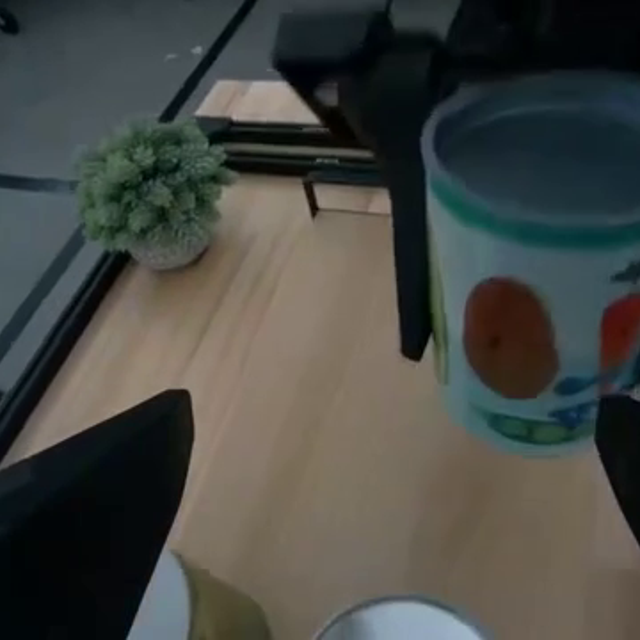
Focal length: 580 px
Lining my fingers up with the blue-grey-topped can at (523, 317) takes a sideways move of 29 mm right.
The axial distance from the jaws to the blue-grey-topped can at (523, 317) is 29 mm.
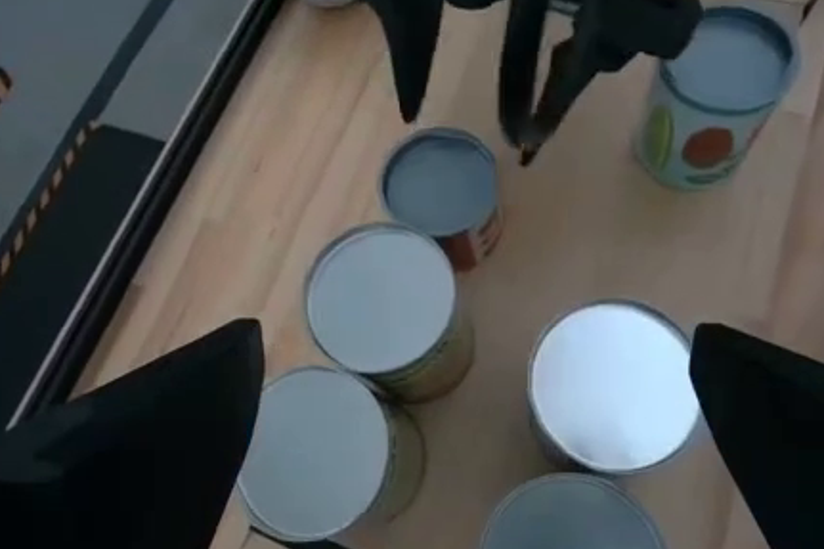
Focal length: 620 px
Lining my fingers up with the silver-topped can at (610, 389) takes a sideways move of 58 mm right.
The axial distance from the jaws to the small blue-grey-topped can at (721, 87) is 213 mm.
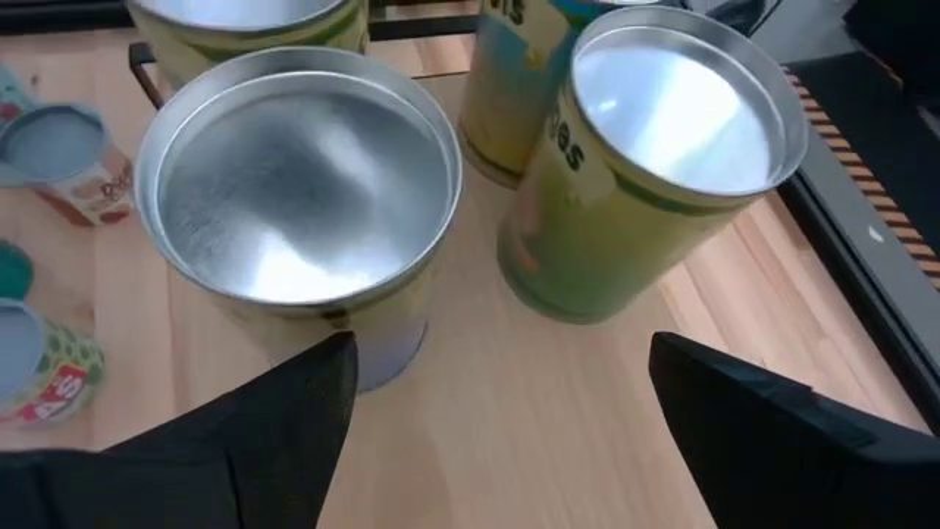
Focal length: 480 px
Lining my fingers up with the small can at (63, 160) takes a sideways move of 270 mm left.
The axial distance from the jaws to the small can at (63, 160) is 212 mm.
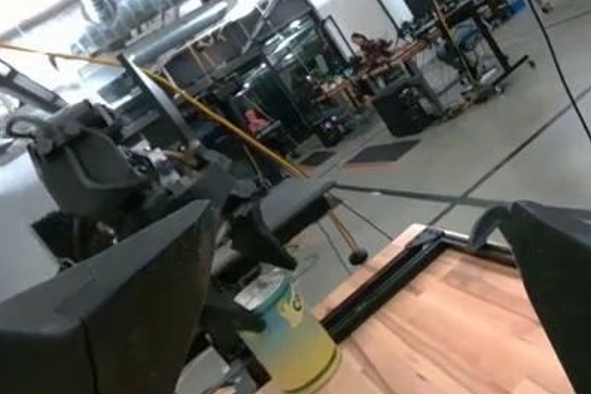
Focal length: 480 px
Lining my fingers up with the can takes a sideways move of 36 mm left.
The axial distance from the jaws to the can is 238 mm.
